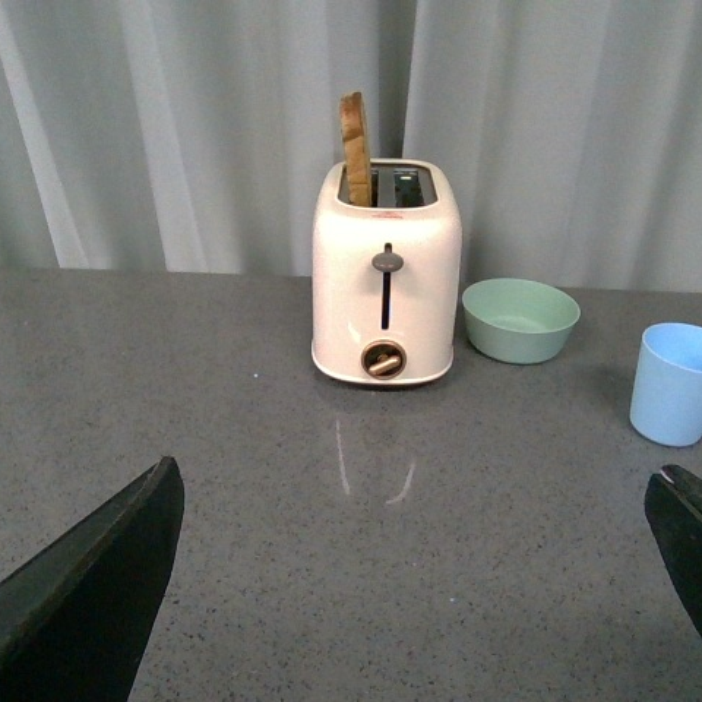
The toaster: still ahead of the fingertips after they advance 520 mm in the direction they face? No
